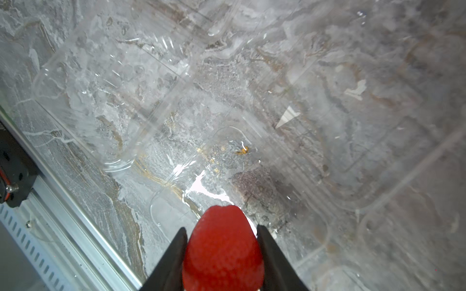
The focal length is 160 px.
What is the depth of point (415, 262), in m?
0.116
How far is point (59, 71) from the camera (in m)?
0.188
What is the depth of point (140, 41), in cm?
15.8
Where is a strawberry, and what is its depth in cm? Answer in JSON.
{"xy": [222, 263], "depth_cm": 6.8}
